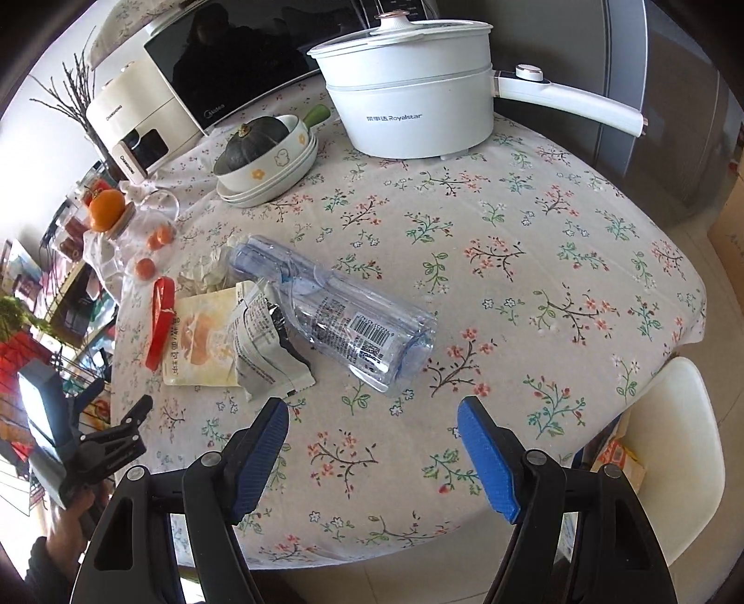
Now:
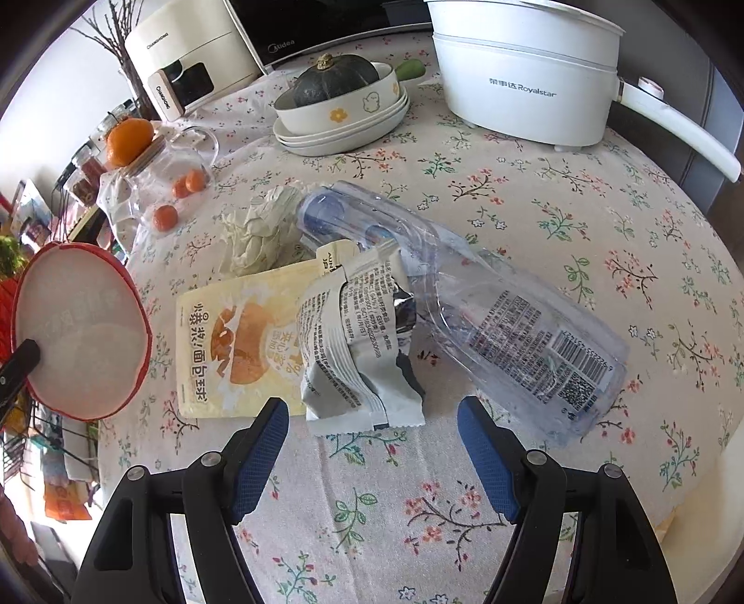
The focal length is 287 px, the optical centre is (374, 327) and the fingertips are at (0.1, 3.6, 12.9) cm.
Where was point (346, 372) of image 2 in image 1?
[256, 358]
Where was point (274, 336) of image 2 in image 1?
[214, 336]
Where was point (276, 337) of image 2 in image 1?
[215, 337]
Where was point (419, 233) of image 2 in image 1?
[288, 268]
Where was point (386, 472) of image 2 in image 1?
[294, 427]
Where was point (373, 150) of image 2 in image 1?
[290, 196]
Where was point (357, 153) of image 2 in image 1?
[278, 200]
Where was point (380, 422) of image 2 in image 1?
[289, 390]
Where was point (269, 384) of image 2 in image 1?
[210, 366]
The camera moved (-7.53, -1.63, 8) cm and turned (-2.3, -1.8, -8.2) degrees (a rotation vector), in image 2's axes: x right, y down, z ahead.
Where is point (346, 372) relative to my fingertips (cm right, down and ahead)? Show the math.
Same point in image 1: (256, 358)
Lens distortion: too large to triangulate
Estimated depth ≈ 12.9 cm
Right of the camera = (x - centre x) × depth / focal length = (346 - 374) × 12.9 / 287 = -1.3 cm
Down from the camera = (y - centre y) × depth / focal length = (372 - 327) × 12.9 / 287 = 2.0 cm
From the fingertips = (right, down, depth) - fingertips = (-1.3, 2.0, 12.9) - (0.1, 3.6, 12.9) = (-1.4, -1.6, 0.0) cm
Between the fingers? maybe
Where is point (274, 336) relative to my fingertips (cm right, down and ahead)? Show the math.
Same point in image 1: (214, 336)
Lens distortion: too large to triangulate
Estimated depth ≈ 16.9 cm
Right of the camera ≈ -6.1 cm
Down from the camera ≈ 0.6 cm
From the fingertips = (right, down, depth) - fingertips = (-6.1, 0.6, 16.9) - (0.1, 3.6, 12.9) = (-6.2, -3.0, 4.0) cm
Between the fingers? no
